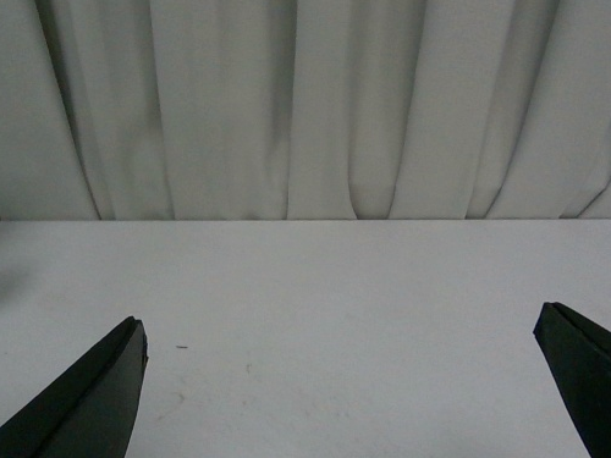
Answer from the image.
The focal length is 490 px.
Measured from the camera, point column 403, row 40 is 47.6 cm away.
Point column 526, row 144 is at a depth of 54.1 cm.
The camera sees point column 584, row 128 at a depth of 52.4 cm.
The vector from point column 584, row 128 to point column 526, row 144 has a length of 5.8 cm.
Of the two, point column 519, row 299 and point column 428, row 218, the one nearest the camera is point column 519, row 299.
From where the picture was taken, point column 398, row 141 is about 54.1 cm away.
